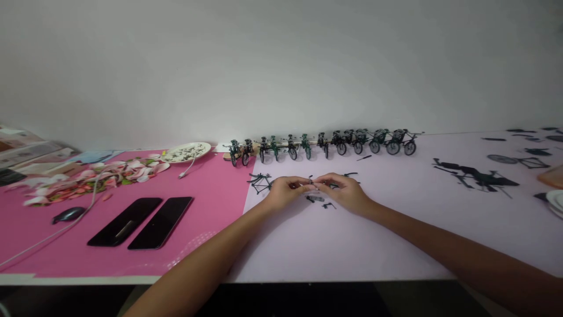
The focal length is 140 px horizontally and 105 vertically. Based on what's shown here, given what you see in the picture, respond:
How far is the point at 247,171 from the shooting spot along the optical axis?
530mm

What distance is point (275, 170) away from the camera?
0.51 metres

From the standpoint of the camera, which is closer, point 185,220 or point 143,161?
point 185,220

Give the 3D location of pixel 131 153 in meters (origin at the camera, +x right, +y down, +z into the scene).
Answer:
(-0.810, -0.037, 0.748)

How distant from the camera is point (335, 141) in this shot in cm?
62.1

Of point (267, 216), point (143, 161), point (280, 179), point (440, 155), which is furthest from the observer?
point (143, 161)

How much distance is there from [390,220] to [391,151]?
1.302ft

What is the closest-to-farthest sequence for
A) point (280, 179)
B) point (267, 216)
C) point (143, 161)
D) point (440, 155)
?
point (267, 216) < point (280, 179) < point (440, 155) < point (143, 161)

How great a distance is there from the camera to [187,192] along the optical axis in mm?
448

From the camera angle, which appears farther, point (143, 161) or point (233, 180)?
point (143, 161)

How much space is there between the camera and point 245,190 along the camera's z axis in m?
0.44

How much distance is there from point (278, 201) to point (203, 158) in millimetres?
498

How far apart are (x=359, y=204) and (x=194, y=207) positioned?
42.8cm

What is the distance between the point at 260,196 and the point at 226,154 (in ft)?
1.16

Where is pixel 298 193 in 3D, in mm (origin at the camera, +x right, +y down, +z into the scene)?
(43, 110, 333)

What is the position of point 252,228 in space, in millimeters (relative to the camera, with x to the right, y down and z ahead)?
(-56, 186, 278)

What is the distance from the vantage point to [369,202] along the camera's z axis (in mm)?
306

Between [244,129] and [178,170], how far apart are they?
1.800ft

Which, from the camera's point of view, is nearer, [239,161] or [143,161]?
[239,161]

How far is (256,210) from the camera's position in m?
0.30

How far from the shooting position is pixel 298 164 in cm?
54.0

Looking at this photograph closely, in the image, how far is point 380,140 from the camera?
0.61m

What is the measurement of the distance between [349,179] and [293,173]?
8.01 inches
